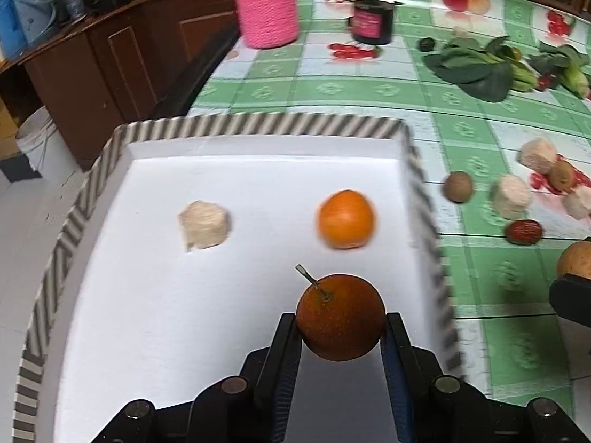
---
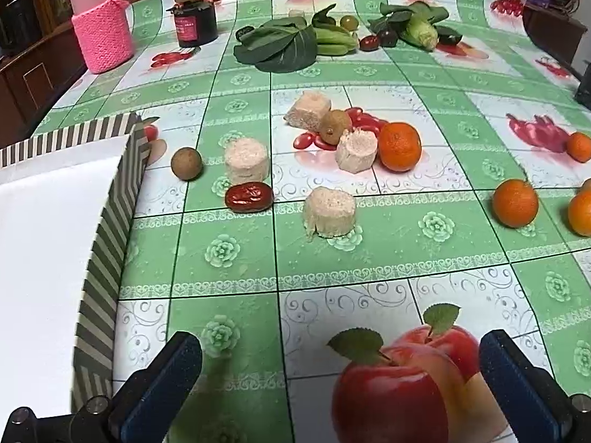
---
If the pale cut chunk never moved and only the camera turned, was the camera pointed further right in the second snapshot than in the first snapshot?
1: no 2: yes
1

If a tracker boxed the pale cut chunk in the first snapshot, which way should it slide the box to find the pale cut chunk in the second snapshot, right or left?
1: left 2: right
2

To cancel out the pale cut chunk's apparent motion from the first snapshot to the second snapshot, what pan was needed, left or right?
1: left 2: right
2

